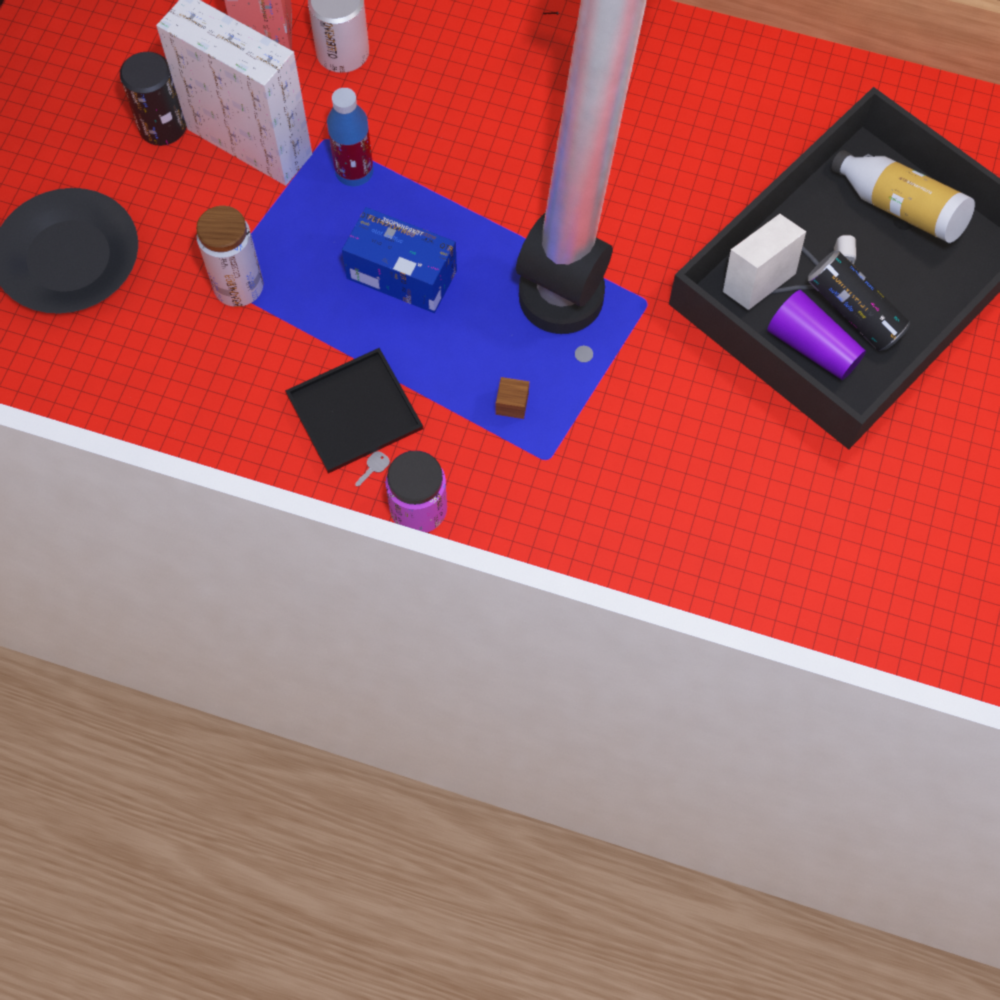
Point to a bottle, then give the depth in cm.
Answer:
[907, 194], 196.1 cm

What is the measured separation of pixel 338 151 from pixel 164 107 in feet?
0.79

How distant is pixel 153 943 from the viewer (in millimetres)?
2331

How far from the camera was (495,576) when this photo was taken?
56.43 inches

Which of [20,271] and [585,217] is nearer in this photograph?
[585,217]

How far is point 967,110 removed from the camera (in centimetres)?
211.8

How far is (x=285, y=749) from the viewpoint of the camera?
244.6cm

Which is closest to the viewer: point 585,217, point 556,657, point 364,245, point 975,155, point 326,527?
point 326,527

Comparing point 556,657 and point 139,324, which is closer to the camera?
point 556,657

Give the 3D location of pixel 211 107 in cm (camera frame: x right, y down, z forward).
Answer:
(-37.5, -51.0, 199.9)

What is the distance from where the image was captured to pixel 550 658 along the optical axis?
63.49 inches

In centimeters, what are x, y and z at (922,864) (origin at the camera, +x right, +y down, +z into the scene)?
(52.2, 45.1, 190.1)

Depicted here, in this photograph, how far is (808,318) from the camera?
191.6cm

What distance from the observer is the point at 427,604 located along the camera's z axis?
5.177ft

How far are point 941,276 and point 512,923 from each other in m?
1.14

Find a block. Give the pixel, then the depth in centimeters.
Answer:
(512,397), 190.3 centimeters

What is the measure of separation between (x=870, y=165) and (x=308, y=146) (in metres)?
0.74

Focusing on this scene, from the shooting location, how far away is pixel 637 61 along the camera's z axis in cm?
214.7

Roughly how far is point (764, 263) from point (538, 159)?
0.37 meters
